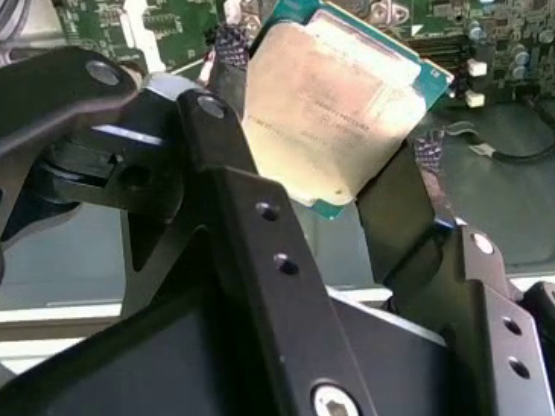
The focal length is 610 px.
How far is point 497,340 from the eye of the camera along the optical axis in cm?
8.9

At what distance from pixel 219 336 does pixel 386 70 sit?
0.087m

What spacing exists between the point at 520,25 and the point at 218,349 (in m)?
0.316

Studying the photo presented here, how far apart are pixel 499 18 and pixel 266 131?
0.234 m

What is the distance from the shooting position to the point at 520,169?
12.43 inches

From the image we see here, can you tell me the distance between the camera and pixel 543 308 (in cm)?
10.9

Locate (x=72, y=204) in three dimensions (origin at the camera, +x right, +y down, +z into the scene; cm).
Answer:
(-3.7, -0.1, 10.9)

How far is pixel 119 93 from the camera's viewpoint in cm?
10.0

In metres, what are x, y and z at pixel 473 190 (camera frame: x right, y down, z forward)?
(0.100, -0.009, 0.308)

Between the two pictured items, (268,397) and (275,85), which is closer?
(268,397)

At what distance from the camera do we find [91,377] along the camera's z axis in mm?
61

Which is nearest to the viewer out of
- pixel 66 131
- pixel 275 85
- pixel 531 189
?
pixel 66 131

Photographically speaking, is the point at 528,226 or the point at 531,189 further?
the point at 531,189

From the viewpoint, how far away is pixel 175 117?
4.34 inches

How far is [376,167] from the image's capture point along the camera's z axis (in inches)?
5.89

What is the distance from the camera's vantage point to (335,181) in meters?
0.154

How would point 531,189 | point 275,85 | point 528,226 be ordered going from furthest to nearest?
1. point 531,189
2. point 528,226
3. point 275,85

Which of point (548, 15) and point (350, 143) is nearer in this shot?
point (350, 143)

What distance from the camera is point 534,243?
10.65 inches

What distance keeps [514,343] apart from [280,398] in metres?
0.044

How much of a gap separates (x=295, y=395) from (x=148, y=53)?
257mm

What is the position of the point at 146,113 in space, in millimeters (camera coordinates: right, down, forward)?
(-24, -17, 108)

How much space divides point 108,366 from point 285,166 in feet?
0.311
